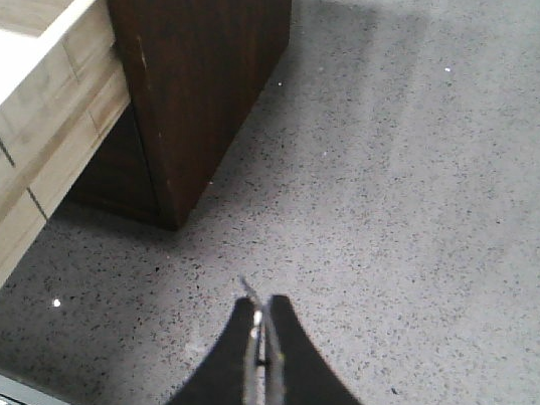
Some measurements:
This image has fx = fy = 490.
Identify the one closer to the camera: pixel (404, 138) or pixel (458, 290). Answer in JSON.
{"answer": "pixel (458, 290)"}
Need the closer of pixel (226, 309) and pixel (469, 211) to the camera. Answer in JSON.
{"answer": "pixel (226, 309)"}
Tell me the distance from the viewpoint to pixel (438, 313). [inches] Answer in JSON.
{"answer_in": 12.1}
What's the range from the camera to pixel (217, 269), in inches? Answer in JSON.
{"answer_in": 12.8}
